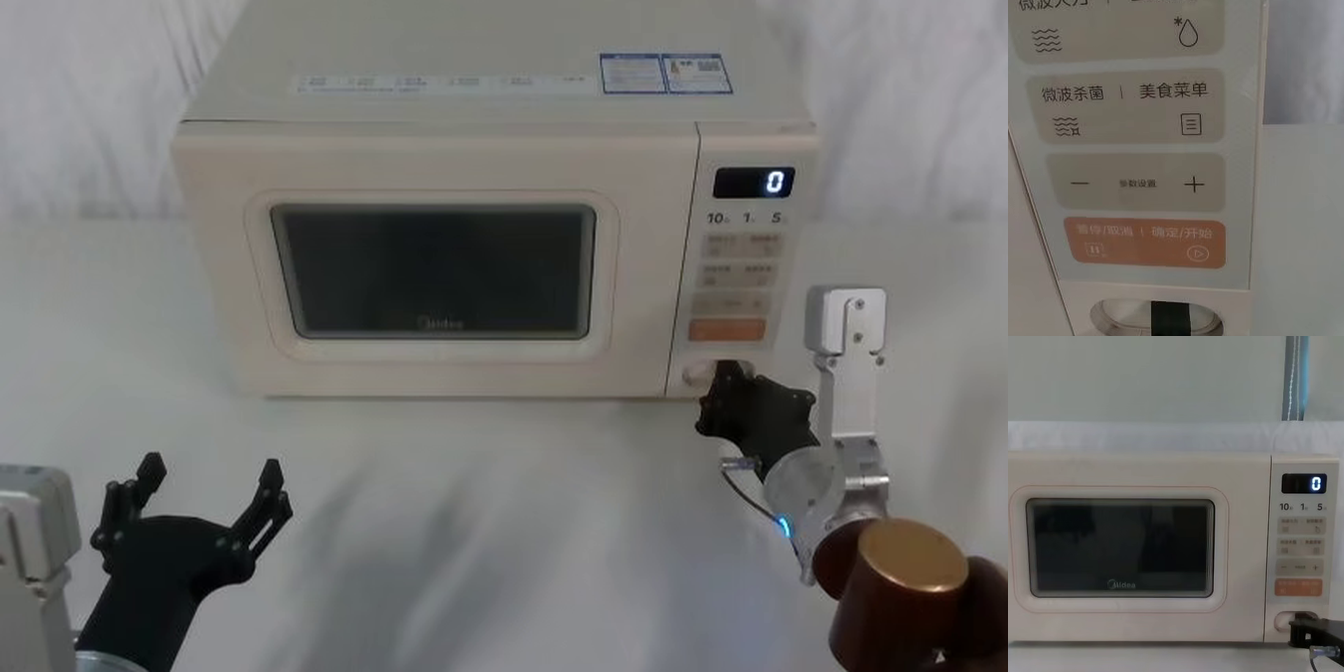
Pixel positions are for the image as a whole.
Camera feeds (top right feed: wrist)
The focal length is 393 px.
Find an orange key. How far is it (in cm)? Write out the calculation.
Location: (1145, 243)
Opposite edges: (1068, 240), (1225, 245)
Size in the image = √((1225 − 1068)² + (245 − 240)²) = 157 px
Physical size ≈ 5.9 cm
Distance from the camera = focal length × physical size / size in the image = 393 × 5.9 / 157 = 14.8 cm
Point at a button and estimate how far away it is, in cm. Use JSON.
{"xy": [1115, 314], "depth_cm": 17.5}
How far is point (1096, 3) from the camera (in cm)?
10.1
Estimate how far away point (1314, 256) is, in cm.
24.6
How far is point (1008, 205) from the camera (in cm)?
14.6
